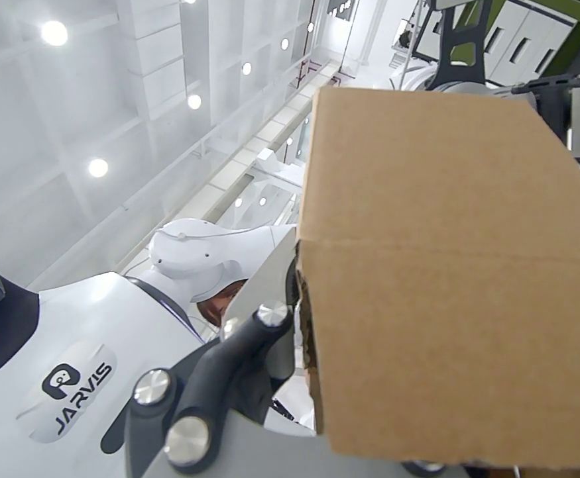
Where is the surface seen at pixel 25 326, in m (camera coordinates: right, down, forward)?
(-0.305, 0.100, 0.381)

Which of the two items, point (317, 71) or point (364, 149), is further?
point (317, 71)

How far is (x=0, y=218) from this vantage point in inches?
147.45

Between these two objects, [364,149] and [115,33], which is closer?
[364,149]

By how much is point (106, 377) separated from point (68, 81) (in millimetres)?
4645

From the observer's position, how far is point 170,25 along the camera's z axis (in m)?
4.203

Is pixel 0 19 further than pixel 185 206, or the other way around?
pixel 185 206

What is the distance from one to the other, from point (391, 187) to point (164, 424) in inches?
2.86

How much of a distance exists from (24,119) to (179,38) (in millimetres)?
2237

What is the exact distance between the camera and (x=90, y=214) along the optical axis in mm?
4560

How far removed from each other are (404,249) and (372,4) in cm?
656.3

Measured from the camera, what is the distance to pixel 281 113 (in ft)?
20.934

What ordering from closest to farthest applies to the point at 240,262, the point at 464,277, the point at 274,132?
the point at 464,277 < the point at 240,262 < the point at 274,132

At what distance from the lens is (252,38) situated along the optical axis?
518.9 cm

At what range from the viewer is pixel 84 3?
3483mm

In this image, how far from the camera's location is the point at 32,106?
354.3cm

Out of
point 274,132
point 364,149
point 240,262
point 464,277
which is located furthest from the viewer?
point 274,132

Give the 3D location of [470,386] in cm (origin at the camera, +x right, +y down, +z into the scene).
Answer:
(3.0, 2.4, 5.0)

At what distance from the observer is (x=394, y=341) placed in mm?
55

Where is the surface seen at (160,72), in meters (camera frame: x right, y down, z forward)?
(-1.837, -2.345, 4.406)

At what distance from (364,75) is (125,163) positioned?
459.9 cm

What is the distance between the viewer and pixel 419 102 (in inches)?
3.93

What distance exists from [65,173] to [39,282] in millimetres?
1440
